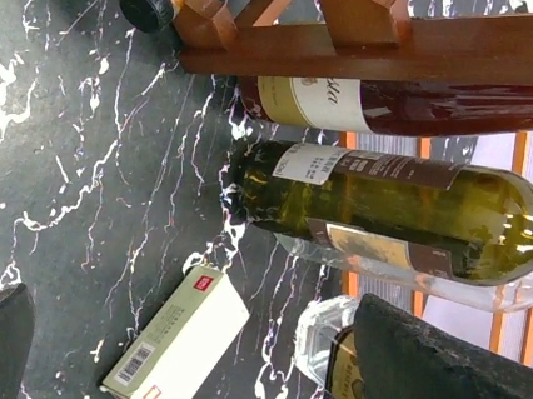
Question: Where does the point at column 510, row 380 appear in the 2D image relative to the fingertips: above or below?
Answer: Below

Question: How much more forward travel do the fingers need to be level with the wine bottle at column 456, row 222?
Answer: About 126 mm

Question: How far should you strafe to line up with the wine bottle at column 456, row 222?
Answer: Right by 154 mm

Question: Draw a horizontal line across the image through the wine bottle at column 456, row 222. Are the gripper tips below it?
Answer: Yes

